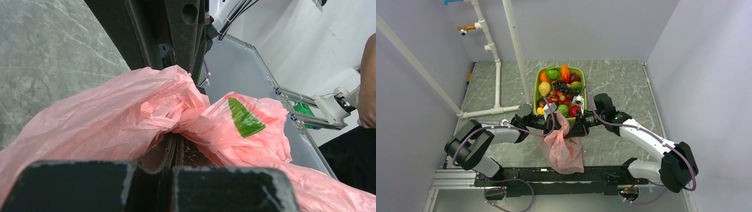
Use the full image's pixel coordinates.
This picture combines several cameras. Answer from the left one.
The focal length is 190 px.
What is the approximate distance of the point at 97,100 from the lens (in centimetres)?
9.4

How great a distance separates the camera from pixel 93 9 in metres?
0.093

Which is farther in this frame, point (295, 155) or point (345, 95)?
point (345, 95)

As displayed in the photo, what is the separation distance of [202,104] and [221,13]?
0.306 metres

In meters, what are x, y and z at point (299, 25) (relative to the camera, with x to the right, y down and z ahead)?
(0.674, -0.492, 1.135)

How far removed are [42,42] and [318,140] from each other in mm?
1134

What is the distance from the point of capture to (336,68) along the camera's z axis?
57.31 inches

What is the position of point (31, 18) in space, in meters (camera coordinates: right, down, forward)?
(-0.284, -0.163, 0.345)

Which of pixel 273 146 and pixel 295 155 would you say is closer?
pixel 273 146

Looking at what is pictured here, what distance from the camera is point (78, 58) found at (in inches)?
13.61

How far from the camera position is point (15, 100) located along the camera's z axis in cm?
25.3

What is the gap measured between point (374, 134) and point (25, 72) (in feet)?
3.283

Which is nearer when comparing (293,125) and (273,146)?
(273,146)

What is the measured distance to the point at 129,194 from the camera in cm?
3.3

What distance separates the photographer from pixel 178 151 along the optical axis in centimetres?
9.2

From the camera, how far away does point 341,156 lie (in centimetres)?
74.4
